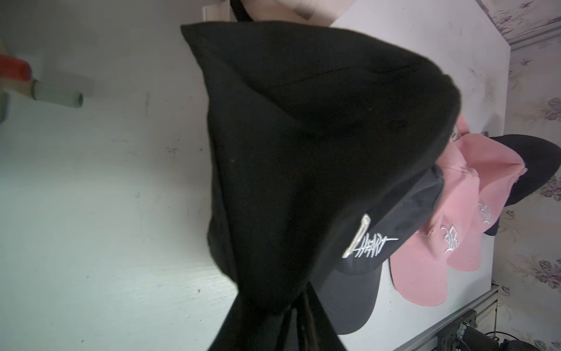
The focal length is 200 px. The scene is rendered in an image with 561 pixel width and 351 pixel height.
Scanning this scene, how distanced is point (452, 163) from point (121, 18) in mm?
412

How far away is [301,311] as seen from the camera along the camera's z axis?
3.07 inches

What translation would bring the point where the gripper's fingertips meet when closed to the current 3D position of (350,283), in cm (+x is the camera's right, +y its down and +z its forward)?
(9.6, 8.5, 16.3)

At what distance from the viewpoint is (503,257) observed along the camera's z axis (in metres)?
0.65

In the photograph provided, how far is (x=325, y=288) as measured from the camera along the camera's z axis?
24.7cm

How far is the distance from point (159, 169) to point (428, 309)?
0.56m

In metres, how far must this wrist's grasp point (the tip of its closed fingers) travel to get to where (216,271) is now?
0.12

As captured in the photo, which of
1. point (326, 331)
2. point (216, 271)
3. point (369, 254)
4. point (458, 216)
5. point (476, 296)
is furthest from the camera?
point (476, 296)

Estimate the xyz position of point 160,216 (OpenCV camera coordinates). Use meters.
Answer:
(-0.100, 0.035, 0.169)

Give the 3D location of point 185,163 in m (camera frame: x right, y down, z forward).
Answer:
(-0.082, -0.009, 0.176)

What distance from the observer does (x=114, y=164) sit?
15.2 cm

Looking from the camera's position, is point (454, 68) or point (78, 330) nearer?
point (78, 330)

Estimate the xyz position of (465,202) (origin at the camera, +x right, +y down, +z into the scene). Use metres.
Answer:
(0.315, 0.046, 0.327)

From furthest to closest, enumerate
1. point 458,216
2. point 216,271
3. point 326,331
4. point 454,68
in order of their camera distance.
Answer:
point 454,68, point 458,216, point 216,271, point 326,331

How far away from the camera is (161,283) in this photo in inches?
6.78

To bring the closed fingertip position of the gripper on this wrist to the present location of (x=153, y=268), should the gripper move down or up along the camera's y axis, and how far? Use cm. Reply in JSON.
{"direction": "down", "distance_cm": 2.6}

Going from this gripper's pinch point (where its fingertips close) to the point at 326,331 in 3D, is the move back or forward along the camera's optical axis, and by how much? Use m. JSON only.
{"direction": "back", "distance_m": 0.033}

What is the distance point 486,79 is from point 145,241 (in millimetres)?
799

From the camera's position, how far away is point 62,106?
0.447ft

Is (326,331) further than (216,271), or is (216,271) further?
(216,271)

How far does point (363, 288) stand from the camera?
0.28m

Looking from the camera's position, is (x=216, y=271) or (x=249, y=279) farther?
(x=216, y=271)

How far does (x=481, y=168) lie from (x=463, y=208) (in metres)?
0.13

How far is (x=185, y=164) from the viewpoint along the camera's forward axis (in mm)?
176

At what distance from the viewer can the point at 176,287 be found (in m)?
0.18

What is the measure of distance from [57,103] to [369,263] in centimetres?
33.6

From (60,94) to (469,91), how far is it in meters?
0.71
